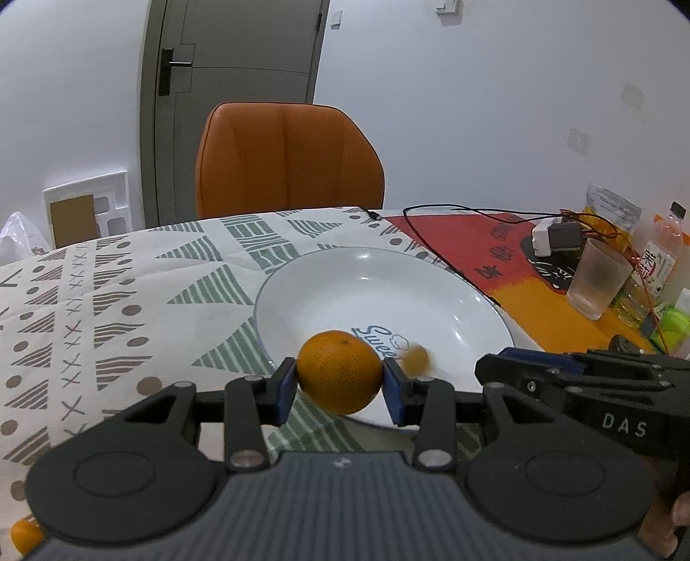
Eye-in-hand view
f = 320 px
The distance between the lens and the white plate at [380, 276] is 31 cm.
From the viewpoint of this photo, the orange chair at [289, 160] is 71 cm away.
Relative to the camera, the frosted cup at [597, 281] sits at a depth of 35 cm.
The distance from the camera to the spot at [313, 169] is 74 cm.
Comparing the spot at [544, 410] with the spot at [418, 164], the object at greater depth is the spot at [418, 164].
